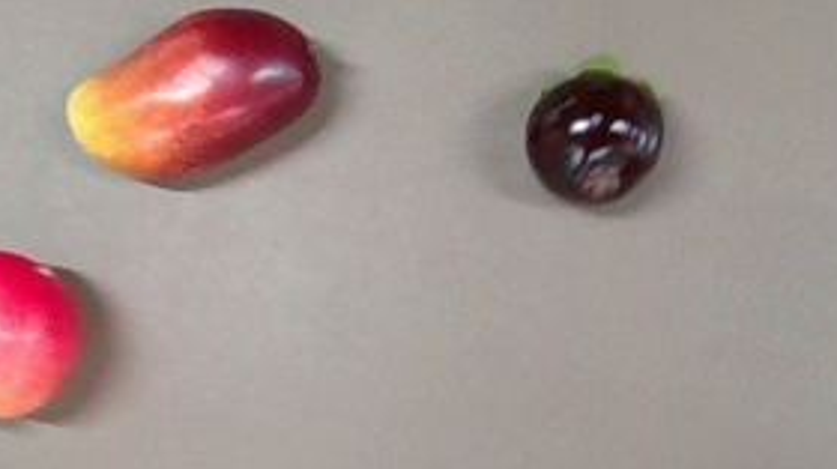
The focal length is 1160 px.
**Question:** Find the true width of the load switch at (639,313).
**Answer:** No load switch visible

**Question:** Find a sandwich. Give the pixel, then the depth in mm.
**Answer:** Not in view

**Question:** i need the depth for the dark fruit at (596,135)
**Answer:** 503 mm

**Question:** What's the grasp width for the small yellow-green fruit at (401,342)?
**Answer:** Can't see any small yellow-green fruit

